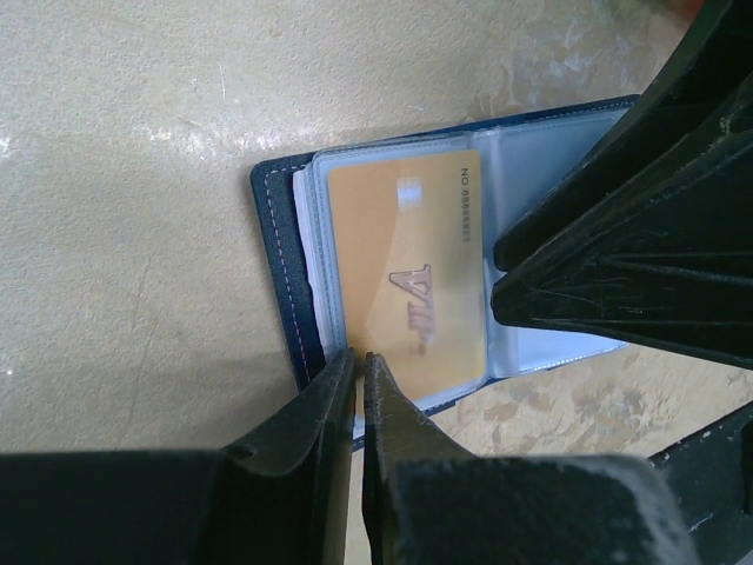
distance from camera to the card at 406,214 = 0.145 meters
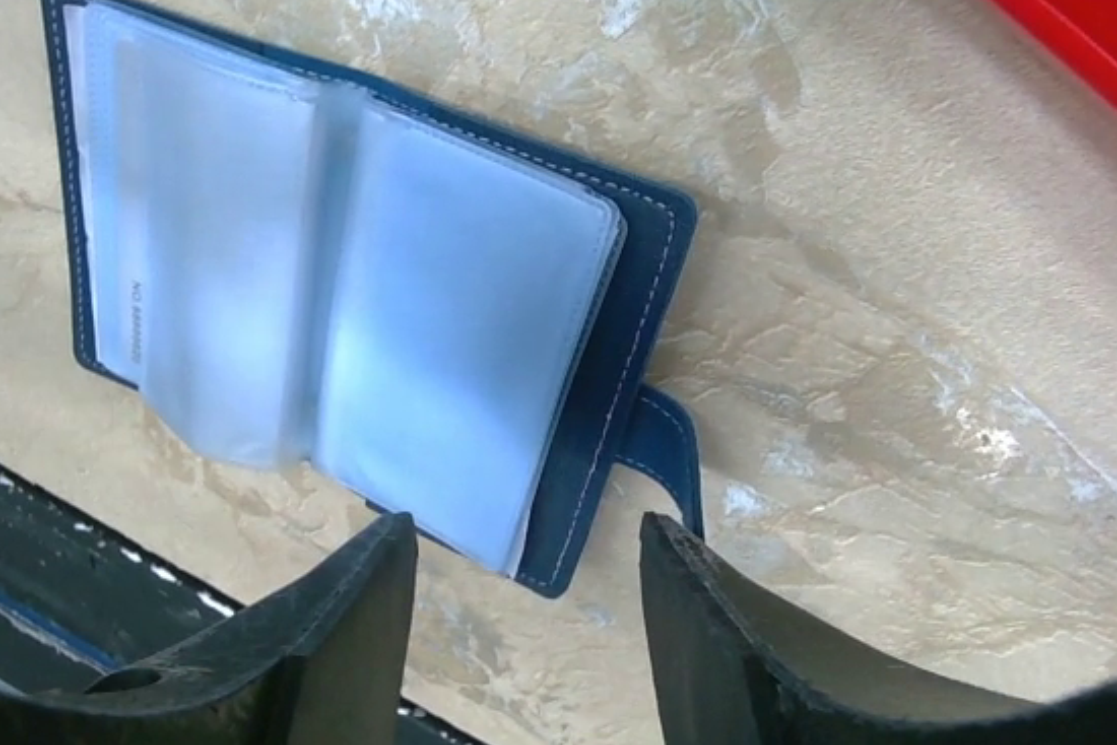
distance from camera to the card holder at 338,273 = 0.178 meters
